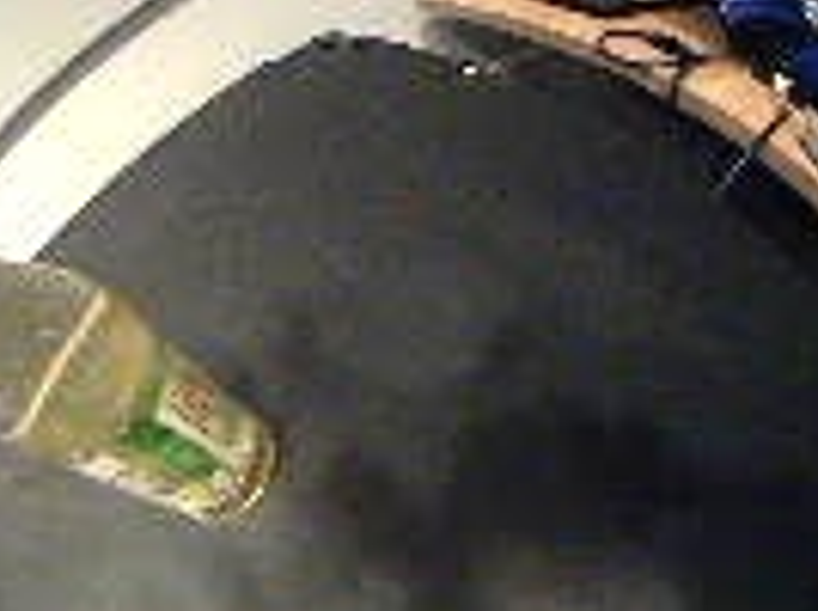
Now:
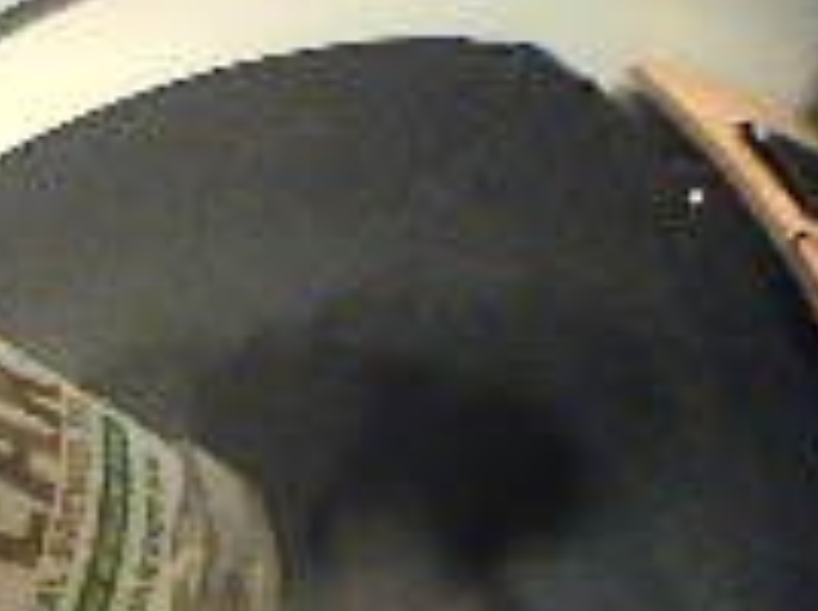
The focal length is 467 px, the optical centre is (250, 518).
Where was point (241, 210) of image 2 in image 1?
[132, 275]
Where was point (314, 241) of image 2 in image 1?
[179, 271]
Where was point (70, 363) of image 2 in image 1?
hidden
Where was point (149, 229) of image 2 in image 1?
hidden
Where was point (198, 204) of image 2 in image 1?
[107, 285]
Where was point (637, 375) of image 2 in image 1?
[434, 227]
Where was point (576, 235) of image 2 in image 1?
[364, 159]
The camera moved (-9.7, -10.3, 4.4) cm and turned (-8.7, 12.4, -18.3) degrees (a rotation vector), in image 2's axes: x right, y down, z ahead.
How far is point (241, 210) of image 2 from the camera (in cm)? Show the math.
Same point in image 1: (132, 275)
Lens distortion: too large to triangulate
Depth by eye ≈ 29.4 cm
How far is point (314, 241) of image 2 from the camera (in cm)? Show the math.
Same point in image 1: (179, 271)
Lens distortion: too large to triangulate
Depth by eye ≈ 27.2 cm
